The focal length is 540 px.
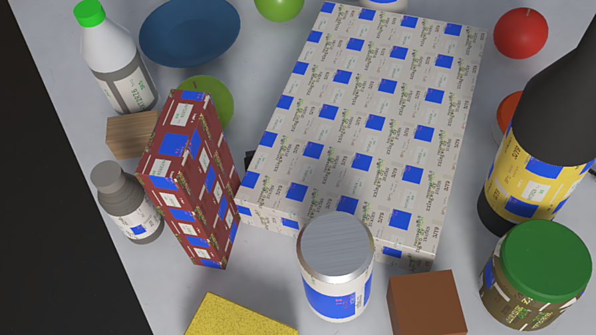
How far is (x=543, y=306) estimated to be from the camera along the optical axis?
453 mm

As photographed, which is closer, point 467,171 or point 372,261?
point 372,261

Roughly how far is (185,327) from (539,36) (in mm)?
531

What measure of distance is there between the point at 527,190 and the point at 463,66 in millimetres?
199

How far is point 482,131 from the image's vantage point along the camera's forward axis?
0.64 metres

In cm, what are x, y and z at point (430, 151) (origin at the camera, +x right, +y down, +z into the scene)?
(14.0, -1.7, 56.6)

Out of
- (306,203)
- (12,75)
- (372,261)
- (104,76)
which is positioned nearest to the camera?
(372,261)

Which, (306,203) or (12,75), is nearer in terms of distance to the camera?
(306,203)

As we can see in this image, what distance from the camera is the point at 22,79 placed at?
1874 mm

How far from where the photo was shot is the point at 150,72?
29.10 inches

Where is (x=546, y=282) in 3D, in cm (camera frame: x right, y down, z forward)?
(20.6, 9.5, 44.5)

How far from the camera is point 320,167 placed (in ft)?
1.86

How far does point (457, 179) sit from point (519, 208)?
0.11m

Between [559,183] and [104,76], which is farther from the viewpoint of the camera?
[104,76]

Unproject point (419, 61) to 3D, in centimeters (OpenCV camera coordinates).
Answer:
(14.4, -12.6, 63.4)

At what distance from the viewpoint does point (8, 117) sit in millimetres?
1785

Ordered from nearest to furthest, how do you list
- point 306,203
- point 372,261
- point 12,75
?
1. point 372,261
2. point 306,203
3. point 12,75

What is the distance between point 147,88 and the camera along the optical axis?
66.0 centimetres

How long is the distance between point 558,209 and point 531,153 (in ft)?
0.33

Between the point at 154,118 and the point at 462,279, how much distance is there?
393 mm

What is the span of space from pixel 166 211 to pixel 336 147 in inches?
7.85

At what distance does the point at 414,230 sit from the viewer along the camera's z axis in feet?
1.71

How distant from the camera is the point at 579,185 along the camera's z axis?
59.4 centimetres
